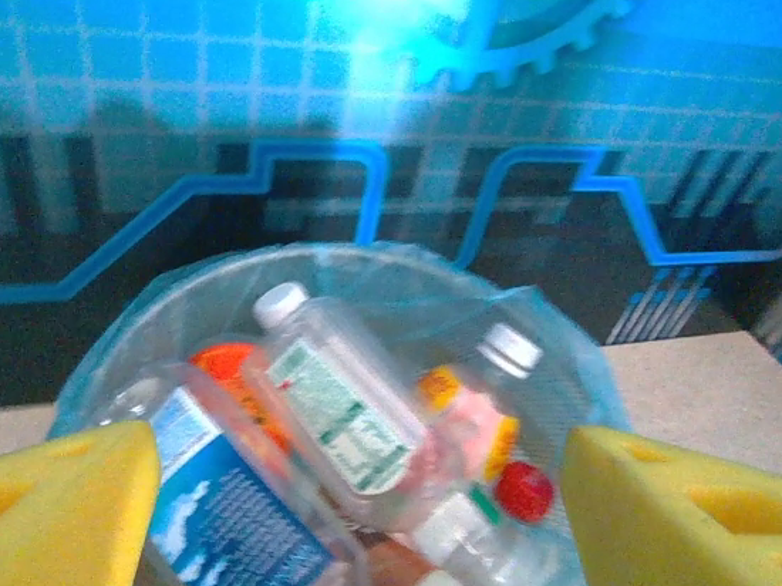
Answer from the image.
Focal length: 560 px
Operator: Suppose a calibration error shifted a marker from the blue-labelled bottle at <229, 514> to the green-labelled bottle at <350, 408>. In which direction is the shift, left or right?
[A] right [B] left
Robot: A
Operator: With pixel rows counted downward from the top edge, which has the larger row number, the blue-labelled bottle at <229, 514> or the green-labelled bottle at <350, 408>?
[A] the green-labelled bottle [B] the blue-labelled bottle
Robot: B
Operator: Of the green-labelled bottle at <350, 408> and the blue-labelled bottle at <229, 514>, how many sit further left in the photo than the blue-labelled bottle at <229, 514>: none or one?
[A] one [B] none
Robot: B
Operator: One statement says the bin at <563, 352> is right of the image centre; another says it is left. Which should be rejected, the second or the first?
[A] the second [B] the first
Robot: A
